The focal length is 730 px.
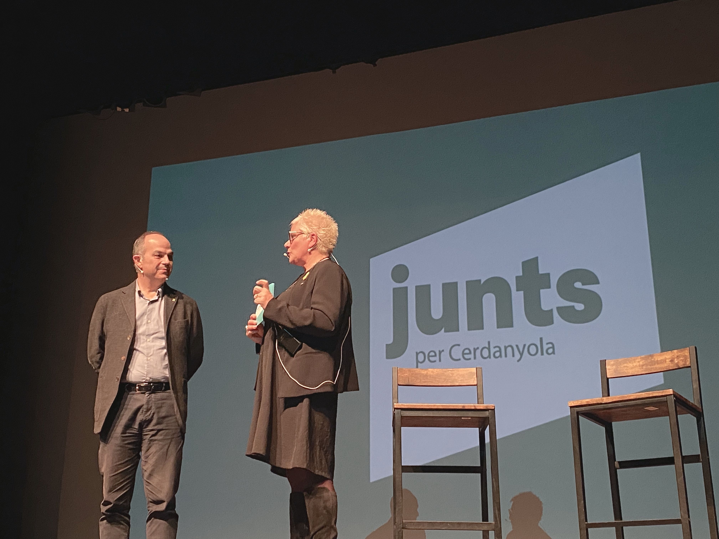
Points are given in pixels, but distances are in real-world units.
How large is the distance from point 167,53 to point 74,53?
58 cm

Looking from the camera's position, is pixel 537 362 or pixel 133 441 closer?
pixel 133 441

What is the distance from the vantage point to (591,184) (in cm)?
373

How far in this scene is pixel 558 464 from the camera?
11.4ft

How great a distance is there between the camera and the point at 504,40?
164 inches

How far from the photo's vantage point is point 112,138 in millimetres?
4949

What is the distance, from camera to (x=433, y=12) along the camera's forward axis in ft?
13.0

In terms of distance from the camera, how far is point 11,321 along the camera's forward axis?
481 centimetres

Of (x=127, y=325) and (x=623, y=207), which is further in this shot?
(x=623, y=207)

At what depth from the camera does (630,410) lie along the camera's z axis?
8.84 feet

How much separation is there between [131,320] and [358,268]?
151cm

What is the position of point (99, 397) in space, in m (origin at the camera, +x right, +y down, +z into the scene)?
(-0.99, 0.49, 2.77)

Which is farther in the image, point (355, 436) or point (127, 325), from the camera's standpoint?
point (355, 436)

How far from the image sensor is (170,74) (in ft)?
15.0

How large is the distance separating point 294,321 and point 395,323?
1557 millimetres

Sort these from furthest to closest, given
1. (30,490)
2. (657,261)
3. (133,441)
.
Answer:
(30,490) > (657,261) > (133,441)

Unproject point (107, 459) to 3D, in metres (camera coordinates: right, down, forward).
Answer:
(-0.95, 0.71, 2.73)

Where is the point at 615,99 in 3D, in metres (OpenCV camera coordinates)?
(1.35, -0.89, 3.82)

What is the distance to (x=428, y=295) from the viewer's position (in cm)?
391

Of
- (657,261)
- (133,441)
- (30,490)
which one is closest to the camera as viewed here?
(133,441)

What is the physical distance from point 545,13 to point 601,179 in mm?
977

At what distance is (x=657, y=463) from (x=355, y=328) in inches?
68.8

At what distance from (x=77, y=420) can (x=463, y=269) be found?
2551mm
